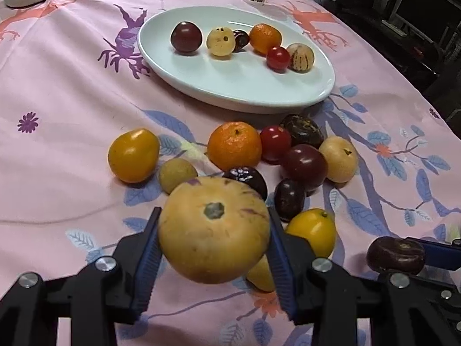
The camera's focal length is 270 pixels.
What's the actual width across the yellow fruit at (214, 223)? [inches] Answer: It's about 1.7 inches across.
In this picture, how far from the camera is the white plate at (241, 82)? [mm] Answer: 310 millimetres from the camera.
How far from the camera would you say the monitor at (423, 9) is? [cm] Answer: 102.2 centimetres, roughly.
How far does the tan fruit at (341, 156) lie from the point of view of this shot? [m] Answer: About 0.220 metres.
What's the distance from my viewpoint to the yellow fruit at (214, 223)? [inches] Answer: Roughly 3.7 inches.
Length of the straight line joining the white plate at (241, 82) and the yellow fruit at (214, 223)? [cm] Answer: I'd say 24.0 centimetres.
